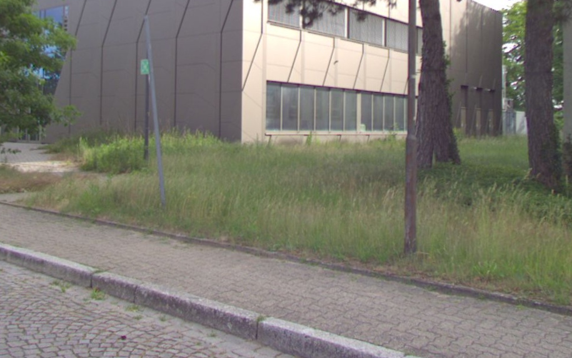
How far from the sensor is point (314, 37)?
28.4 m

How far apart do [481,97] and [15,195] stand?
38.8 m

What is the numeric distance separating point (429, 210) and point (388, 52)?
25888 millimetres

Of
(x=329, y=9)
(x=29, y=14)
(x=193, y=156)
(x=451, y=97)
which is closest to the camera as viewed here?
(x=329, y=9)

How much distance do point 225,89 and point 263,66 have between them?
185 cm

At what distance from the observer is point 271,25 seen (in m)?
25.8

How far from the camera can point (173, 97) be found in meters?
27.0

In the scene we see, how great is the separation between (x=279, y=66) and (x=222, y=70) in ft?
8.84

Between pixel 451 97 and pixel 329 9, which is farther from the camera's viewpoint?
pixel 451 97

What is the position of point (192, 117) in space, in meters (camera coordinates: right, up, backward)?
(-4.01, 2.58, -26.46)

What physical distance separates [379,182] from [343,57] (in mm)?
18850

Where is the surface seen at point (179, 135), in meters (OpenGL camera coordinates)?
(-4.15, 1.63, -23.93)

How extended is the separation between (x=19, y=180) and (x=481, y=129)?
3721 cm

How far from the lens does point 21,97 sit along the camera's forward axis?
1479 centimetres

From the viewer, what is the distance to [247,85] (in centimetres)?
2480

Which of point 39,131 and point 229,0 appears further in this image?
point 229,0

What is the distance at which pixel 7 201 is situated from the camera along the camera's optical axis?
10.9 metres

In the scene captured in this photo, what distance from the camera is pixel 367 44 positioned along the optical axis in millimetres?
32209

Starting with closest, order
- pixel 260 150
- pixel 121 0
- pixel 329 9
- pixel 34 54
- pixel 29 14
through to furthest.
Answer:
pixel 329 9
pixel 34 54
pixel 29 14
pixel 260 150
pixel 121 0

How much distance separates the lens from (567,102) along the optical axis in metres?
17.4

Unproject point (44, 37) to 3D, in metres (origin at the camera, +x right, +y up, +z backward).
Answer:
(-5.72, 3.23, -14.12)

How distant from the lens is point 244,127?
2481cm

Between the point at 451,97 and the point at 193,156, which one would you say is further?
the point at 193,156
